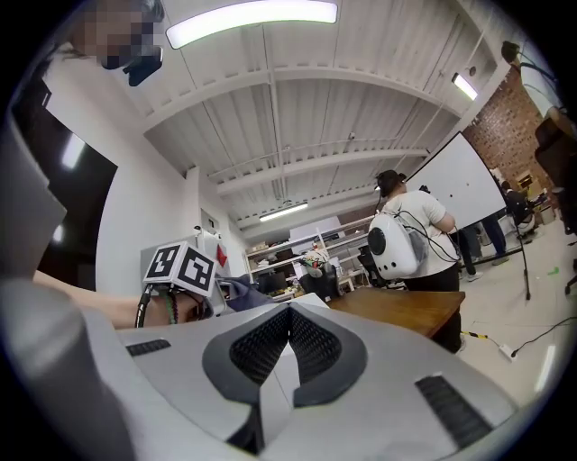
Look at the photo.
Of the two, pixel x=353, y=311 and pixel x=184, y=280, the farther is pixel x=353, y=311.
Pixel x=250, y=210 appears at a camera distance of 11.2 feet.
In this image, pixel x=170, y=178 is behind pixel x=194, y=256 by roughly 3.7 feet.
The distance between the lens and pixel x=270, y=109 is 4.4 feet.
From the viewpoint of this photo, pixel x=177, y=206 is 4.4 feet away.
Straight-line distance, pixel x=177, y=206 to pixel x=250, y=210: 6.9 feet.
